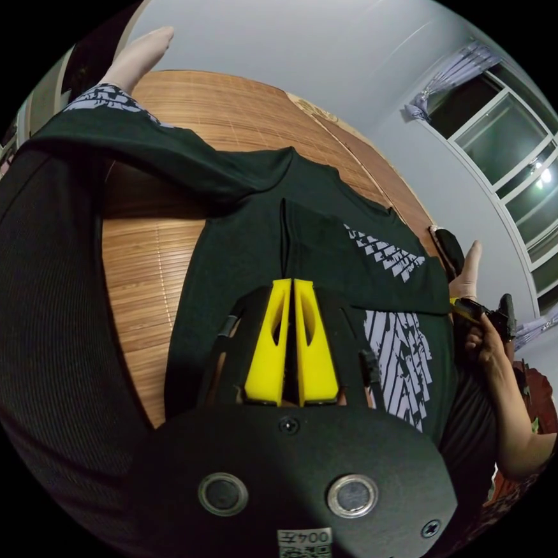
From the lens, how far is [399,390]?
0.204m

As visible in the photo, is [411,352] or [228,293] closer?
[228,293]

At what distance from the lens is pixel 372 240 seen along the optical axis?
33.2 cm

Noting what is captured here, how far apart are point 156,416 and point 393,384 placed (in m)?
0.295

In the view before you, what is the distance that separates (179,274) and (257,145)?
0.321 m

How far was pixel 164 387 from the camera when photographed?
0.113 m

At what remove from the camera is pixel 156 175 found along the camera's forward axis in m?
0.135

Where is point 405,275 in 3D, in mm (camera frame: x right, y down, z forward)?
(284, -9, 343)

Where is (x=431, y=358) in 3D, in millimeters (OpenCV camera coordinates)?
(323, 168, 272)

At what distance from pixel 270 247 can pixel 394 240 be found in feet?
1.144

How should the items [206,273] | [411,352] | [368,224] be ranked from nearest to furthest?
[206,273] → [411,352] → [368,224]

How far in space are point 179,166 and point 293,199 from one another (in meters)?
0.176

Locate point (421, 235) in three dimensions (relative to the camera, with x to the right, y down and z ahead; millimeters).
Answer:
(579, -184, 580)

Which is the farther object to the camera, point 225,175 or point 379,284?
point 379,284

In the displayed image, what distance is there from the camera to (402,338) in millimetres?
251

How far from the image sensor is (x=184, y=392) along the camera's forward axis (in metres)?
0.117

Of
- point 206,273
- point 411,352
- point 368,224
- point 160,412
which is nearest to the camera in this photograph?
point 160,412

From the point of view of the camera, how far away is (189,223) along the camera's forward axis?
7.29 inches

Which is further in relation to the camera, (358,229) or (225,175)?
(358,229)

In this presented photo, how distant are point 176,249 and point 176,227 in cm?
2.7

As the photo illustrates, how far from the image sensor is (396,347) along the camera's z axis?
23.8 centimetres

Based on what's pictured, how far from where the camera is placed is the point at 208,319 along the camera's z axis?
15.1cm

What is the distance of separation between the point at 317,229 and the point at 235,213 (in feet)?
0.409
